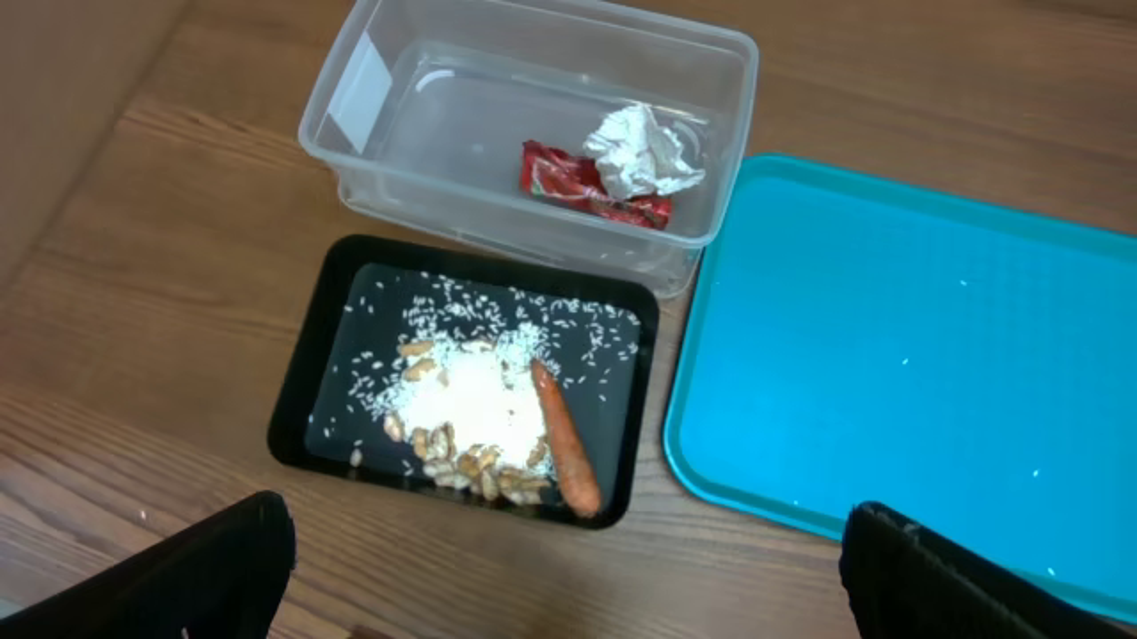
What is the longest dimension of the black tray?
about 11 in
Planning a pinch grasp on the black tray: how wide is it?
about 8 in
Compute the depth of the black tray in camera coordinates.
about 19 in
